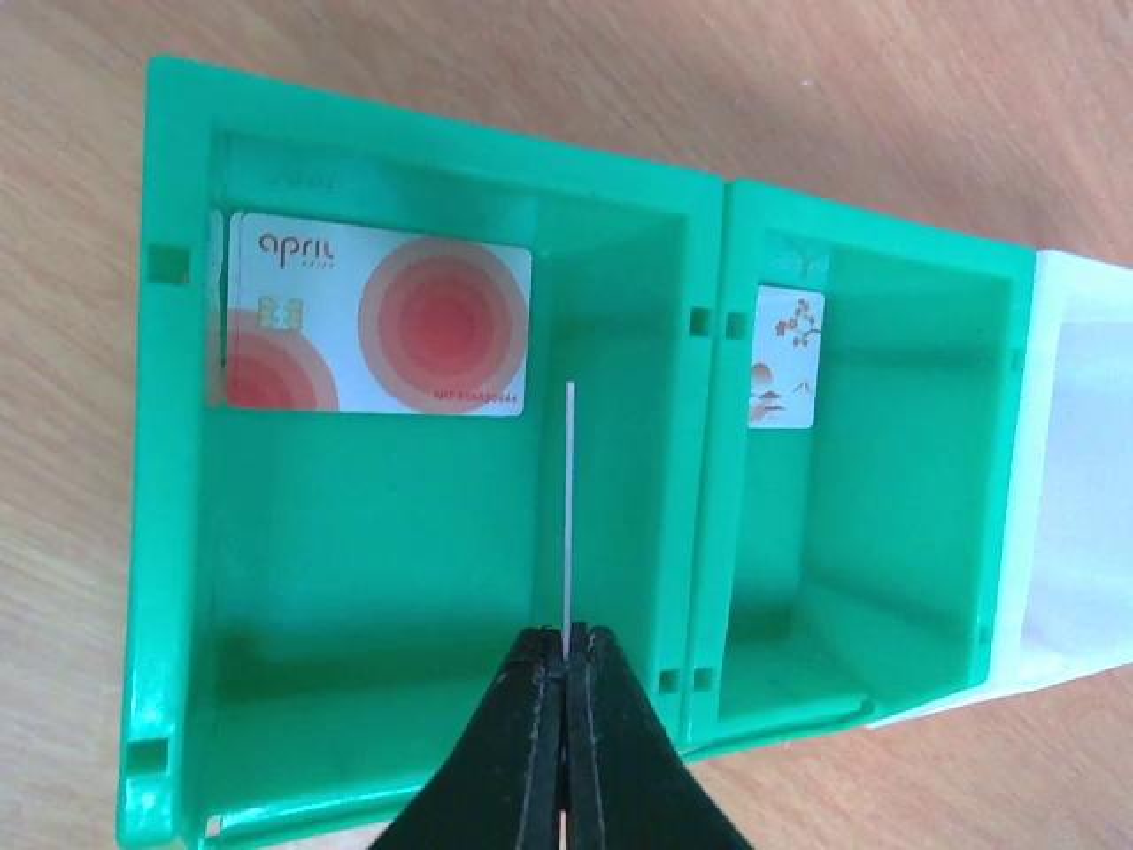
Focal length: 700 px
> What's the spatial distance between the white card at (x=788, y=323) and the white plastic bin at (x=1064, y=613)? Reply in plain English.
Just about 0.189 m.
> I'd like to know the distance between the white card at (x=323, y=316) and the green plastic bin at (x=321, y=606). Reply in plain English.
Best guess: 0.088 m.
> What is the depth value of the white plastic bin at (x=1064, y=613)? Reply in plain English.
0.306 m or so.
